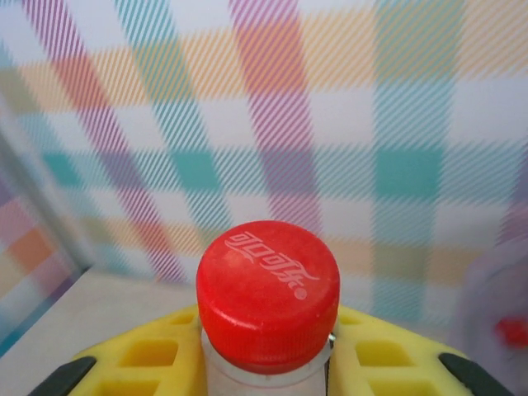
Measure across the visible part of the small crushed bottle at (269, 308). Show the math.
True span ≈ 2.8 cm
Edges: (199, 308), (337, 308)
Span in the image = 337 - 199 = 138 px
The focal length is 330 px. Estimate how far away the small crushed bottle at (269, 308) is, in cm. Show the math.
Depth = focal length · true span / span in the image = 330 · 2.8 / 138 = 6.7 cm
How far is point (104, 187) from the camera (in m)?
0.700
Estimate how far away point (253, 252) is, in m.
0.072
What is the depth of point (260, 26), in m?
0.409
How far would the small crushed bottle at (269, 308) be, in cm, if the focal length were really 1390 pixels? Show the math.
Depth = focal length · true span / span in the image = 1390 · 2.8 / 138 = 28.2 cm
